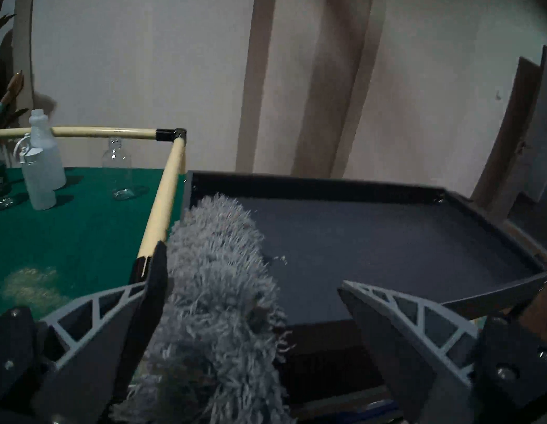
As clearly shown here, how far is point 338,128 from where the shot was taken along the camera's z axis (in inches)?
74.64

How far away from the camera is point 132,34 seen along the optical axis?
1.241m

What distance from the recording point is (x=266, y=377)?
0.144m

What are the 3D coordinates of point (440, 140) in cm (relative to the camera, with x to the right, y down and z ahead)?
(135.2, -57.2, 195.8)

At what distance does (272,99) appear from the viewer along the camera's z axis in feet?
5.456

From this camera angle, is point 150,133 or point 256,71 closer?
point 150,133

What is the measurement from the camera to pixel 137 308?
7.9 centimetres

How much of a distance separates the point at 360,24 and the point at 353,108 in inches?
22.07

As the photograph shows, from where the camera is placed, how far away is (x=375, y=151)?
185.1 centimetres

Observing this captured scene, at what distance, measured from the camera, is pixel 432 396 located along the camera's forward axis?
0.190 feet

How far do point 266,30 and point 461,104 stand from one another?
1.616 m

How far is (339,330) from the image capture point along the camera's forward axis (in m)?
0.249

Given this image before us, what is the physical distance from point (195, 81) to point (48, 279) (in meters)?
1.282

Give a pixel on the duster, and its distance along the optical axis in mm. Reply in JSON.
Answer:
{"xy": [216, 314], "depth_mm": 167}

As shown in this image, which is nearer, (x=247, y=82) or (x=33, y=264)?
(x=33, y=264)

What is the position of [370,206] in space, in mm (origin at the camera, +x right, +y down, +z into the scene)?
(236, -12, 615)

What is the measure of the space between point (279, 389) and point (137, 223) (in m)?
0.440

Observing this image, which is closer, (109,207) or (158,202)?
(158,202)
